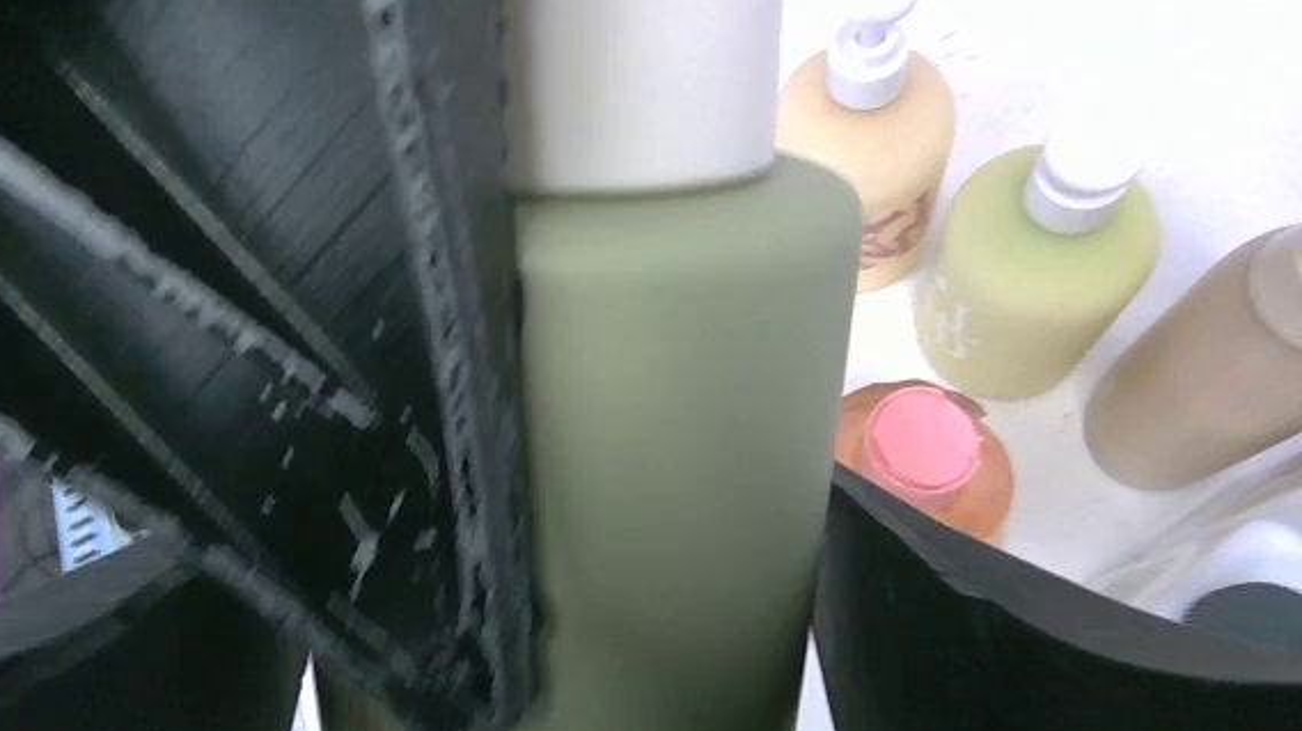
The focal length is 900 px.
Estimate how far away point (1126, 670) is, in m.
0.063
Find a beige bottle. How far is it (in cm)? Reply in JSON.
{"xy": [1202, 395], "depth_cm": 32.1}
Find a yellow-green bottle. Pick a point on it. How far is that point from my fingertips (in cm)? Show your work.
Where the fingertips would meet: at (563, 472), depth ≈ 14.9 cm
Yellow-green bottle: at (1050, 244), depth ≈ 32.3 cm
Forward = object depth − fingertip depth = 32.3 − 14.9 = 17.4 cm
Right of the fingertips ≈ 17.6 cm
Down from the fingertips ≈ -6.2 cm
Straight-line distance = √(forward² + right² + down²) = √(17.4² + 17.6² + (-6.2)²) = 25.5 cm
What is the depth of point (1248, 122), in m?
0.449
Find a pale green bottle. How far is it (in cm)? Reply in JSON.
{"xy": [688, 257], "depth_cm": 7.9}
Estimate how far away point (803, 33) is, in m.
0.530
